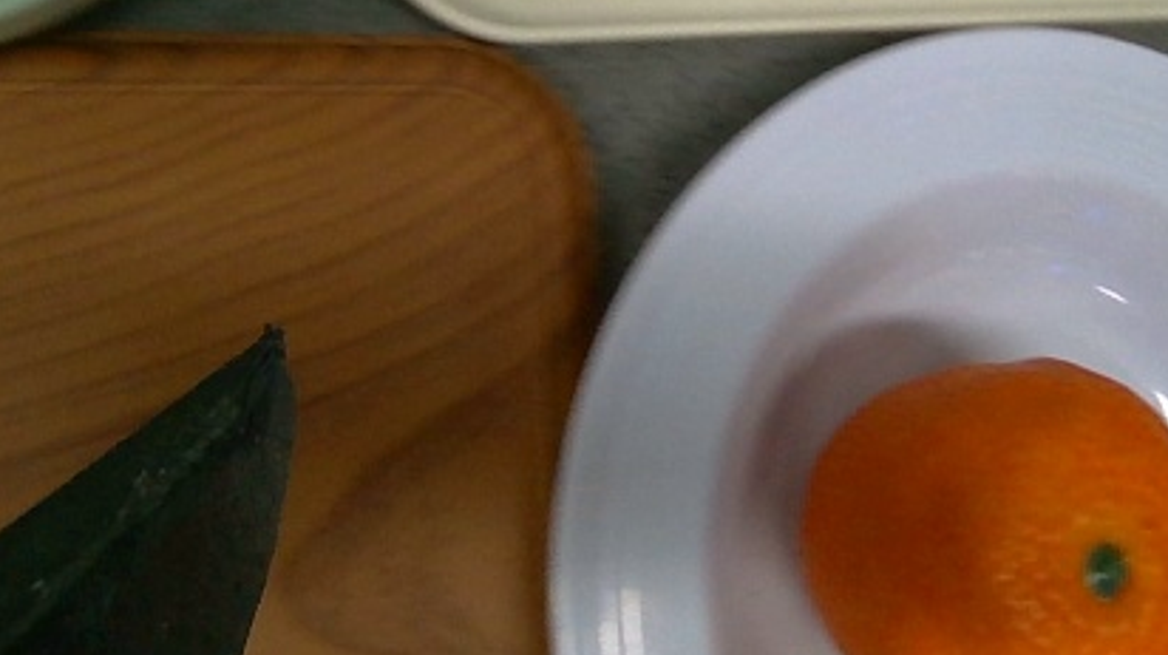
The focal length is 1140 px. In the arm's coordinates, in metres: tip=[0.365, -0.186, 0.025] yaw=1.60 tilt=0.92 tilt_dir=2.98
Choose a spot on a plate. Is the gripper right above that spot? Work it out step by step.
Plate: pixel (667, 480)
Going straight down, the gripper lands at: (521, 513)
Error right in the picture ≈ 0.024 m
Error up in the picture ≈ 0.006 m
Picture right, in the arm's axes = (cos(yaw), sin(yaw)) = (cos(1.60), sin(1.60)) = (-0.029, 1.000)
Picture up, in the arm's axes = (-sin(yaw), cos(yaw)) = (-1.000, -0.029)
Move = error right * picture right + error up * picture up = 0.024 * (-0.029, 1.000) + 0.006 * (-1.000, -0.029) = (-0.007, 0.024) m
Goal = tip + move = (0.365, -0.186) + (-0.007, 0.024) = (0.358, -0.162) m
Distance to move = sqrt((-0.007)^2 + 0.024^2) = 0.025 m
Lined up (within 0.02 m)? 0.025 >= 0.02, so no
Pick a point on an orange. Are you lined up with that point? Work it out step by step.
Orange: pixel (1010, 554)
Going straight down, the gripper lands at: (521, 513)
Error right in the picture ≈ 0.070 m
Error up in the picture ≈ -0.008 m
Picture right, in the arm's axes = (cos(yaw), sin(yaw)) = (cos(1.60), sin(1.60)) = (-0.029, 1.000)
Picture up, in the arm's axes = (-sin(yaw), cos(yaw)) = (-1.000, -0.029)
Move = error right * picture right + error up * picture up = 0.070 * (-0.029, 1.000) + (-0.008) * (-1.000, -0.029) = (0.006, 0.070) m
Goal = tip + move = (0.365, -0.186) + (0.006, 0.070) = (0.371, -0.116) m
Distance to move = sqrt(0.006^2 + 0.070^2) = 0.070 m
Lined up (within 0.02 m)? 0.070 >= 0.02, so no
